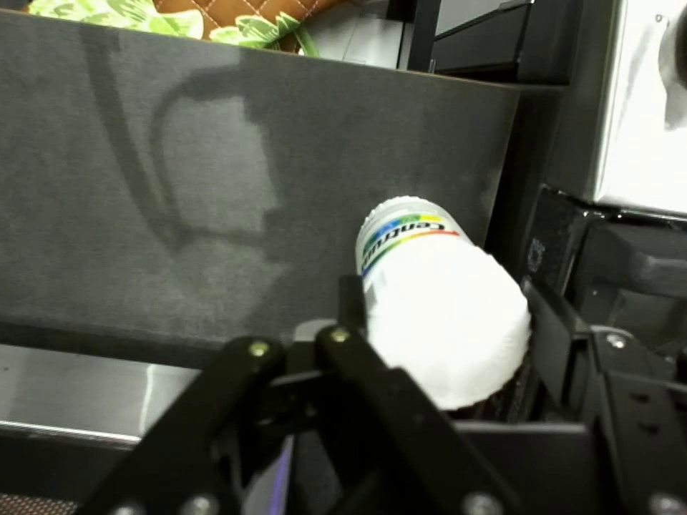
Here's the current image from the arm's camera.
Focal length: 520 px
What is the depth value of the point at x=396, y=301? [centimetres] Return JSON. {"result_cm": 16.5}
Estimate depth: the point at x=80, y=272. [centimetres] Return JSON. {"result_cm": 28.3}
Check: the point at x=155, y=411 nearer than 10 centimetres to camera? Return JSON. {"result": false}
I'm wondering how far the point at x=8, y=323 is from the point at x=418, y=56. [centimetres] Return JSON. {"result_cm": 27.6}
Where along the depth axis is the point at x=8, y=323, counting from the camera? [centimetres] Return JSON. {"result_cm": 29.3}
